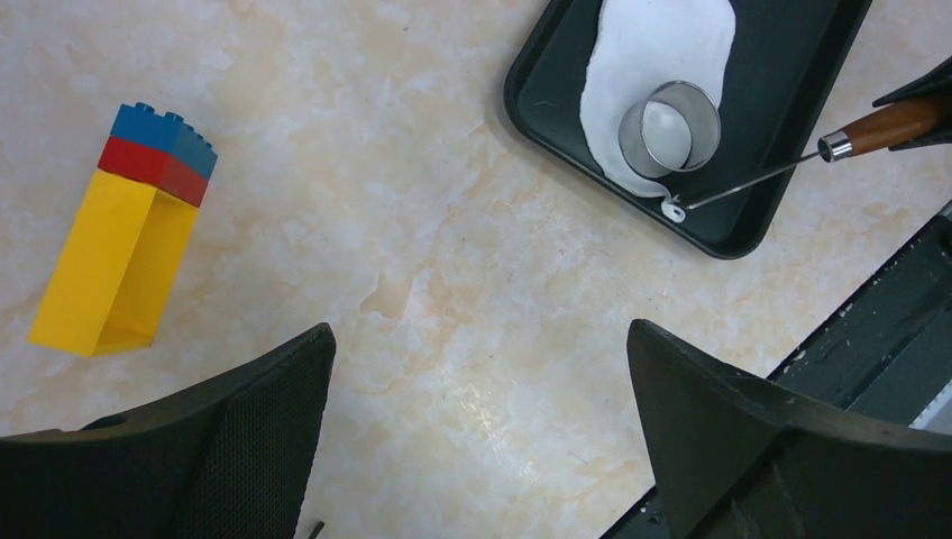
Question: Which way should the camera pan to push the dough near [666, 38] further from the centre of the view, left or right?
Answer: left

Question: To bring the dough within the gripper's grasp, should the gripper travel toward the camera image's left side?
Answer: no

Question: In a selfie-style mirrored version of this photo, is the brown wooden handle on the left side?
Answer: yes

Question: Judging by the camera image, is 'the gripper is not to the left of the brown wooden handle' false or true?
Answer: false

